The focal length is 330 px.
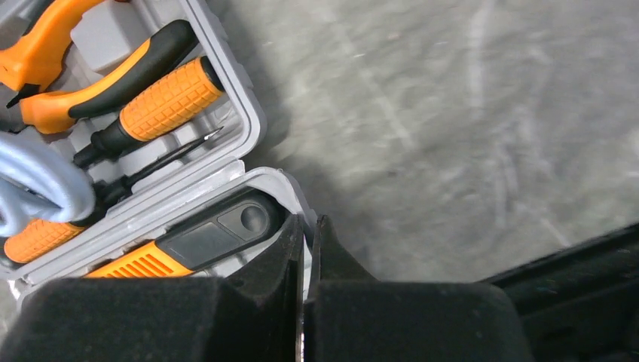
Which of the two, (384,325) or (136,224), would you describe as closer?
(384,325)

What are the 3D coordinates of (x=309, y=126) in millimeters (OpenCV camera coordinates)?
(-8, -27, 168)

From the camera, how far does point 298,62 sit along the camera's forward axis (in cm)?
16.2

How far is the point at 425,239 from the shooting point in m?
0.17

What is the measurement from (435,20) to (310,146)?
0.08 metres

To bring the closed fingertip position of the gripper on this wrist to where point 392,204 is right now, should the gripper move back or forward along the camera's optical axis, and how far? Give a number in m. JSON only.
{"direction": "forward", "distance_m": 0.020}

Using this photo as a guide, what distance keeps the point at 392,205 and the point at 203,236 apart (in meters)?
0.10

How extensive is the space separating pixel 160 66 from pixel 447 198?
15.7cm

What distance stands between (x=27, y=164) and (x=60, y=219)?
31 millimetres

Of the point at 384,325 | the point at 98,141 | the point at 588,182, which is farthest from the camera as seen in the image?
the point at 98,141

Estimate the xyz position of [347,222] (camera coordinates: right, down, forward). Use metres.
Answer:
(0.012, 0.023, 0.176)

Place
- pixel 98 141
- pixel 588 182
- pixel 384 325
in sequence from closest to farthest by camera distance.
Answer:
pixel 384 325, pixel 588 182, pixel 98 141

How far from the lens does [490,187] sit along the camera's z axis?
158 millimetres

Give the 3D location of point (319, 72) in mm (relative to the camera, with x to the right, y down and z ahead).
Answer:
(-3, -53, 161)

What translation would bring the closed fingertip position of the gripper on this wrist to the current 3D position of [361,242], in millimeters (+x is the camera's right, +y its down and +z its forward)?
(25, 15, 27)

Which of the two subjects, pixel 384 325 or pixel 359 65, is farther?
pixel 359 65

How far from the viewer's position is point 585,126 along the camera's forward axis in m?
0.14

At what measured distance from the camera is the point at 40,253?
19.3cm

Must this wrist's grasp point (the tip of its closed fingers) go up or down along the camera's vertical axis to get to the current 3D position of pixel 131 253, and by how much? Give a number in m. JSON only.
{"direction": "down", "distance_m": 0.022}

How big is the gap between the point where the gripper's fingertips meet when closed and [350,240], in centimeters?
3.7

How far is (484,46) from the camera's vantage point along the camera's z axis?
14.5 centimetres

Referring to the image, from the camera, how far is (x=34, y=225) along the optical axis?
184 mm

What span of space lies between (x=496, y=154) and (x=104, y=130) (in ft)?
0.66

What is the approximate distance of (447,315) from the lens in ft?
0.10

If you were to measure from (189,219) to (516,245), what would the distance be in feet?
0.54

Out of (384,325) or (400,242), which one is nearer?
(384,325)

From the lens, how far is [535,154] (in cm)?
15.1
